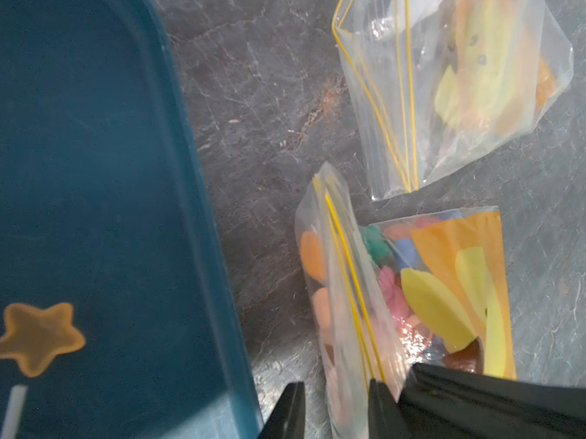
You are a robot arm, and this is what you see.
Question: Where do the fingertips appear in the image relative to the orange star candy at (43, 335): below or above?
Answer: below

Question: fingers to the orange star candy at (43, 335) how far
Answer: approx 0.095 metres

